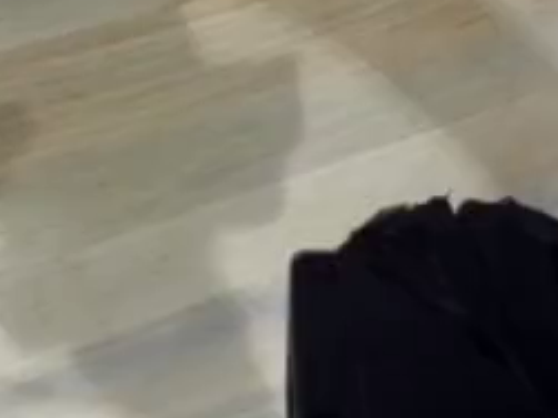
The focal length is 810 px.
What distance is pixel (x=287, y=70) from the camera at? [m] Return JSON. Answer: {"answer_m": 0.367}
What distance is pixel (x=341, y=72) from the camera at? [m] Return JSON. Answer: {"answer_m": 0.376}
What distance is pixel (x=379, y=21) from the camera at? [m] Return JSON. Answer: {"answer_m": 0.375}
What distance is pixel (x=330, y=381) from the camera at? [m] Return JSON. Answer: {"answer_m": 0.138}
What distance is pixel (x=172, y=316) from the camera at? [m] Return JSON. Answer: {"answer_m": 0.383}
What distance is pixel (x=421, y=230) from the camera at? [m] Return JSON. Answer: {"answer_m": 0.177}
